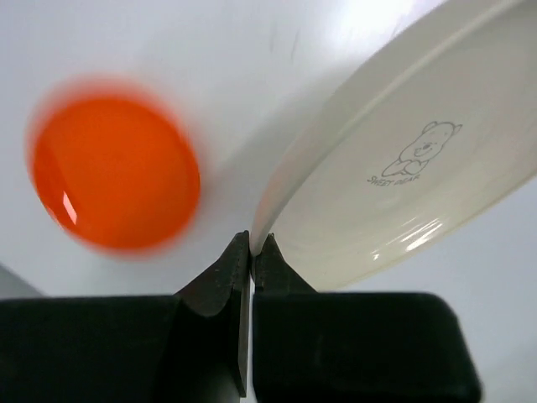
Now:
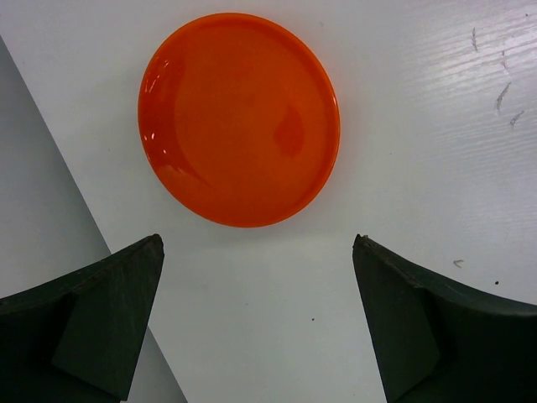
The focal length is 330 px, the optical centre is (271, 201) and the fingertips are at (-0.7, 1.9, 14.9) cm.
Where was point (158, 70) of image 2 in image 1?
[38, 168]
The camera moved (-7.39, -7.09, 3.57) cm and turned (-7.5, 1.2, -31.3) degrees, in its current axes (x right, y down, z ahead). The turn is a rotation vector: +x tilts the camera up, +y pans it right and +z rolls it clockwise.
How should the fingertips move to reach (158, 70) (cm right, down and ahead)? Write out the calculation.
In image 1: (38, 168)
Lens distortion: small
Corrected for the turn = (38, 168) rotated by (7.5, -1.2, 31.3) degrees = (83, -2)
Shift in x = 83 − 158 = -75 px
Pixels from centre = 83 − 271 = -188 px
Depth = (focal length × move right − pixels from centre × move ahead) ÷ shift = (330 × (-7.39) − (-188) × 3.57) ÷ (-75) = (-2438.7 − (-671.16)) ÷ (-75) = -1767.54 ÷ (-75) = 23.6 cm
Right of the camera ≈ -8.2 cm
Down from the camera ≈ -9.5 cm
Offset = (right, down, depth) − fingertips = (-8.2, -9.5, 23.6) − (-0.7, 1.9, 14.9) = (-7.5, -11.4, 8.7) cm
Between the fingers? no
